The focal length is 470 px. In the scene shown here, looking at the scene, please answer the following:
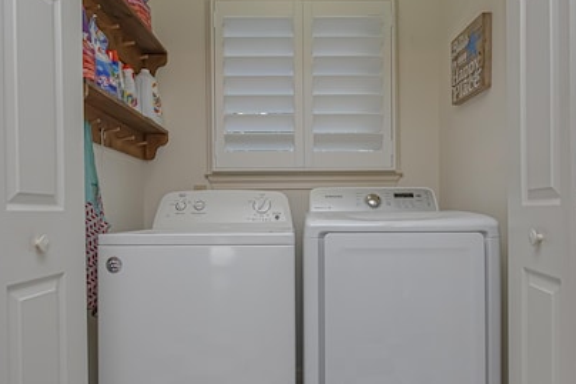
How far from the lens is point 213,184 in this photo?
2.44 m

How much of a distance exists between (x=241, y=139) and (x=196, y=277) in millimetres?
1015

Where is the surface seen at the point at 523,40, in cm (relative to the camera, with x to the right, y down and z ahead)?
(67, -43, 135)

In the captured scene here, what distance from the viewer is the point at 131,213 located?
224 centimetres

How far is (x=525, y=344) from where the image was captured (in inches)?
51.5

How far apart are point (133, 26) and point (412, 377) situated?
5.91 feet

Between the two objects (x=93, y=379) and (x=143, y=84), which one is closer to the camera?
(x=93, y=379)

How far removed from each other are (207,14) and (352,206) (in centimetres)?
125

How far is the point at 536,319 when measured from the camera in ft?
4.07

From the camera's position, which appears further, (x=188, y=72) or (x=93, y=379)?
(x=188, y=72)

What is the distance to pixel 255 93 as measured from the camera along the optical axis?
2398 mm

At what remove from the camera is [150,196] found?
2438 mm

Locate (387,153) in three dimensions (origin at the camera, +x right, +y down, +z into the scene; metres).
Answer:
(0.51, -0.19, 2.40)

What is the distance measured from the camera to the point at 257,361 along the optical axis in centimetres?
155

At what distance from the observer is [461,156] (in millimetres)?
2174

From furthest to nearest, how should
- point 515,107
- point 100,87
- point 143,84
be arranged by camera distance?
point 143,84, point 100,87, point 515,107

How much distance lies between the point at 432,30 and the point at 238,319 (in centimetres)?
181

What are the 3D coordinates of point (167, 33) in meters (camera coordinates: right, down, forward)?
(-0.62, -0.82, 2.47)

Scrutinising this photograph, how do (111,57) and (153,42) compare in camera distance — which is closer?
(111,57)

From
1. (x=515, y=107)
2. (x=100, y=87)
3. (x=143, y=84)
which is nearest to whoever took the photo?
(x=515, y=107)

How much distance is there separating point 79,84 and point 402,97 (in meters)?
1.61

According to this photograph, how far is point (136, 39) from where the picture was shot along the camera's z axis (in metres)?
2.21

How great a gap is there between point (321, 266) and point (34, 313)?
863mm
